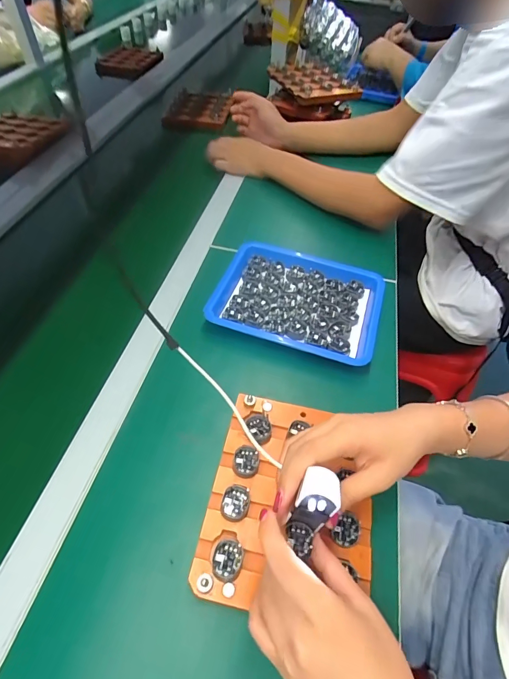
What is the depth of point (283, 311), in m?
0.492
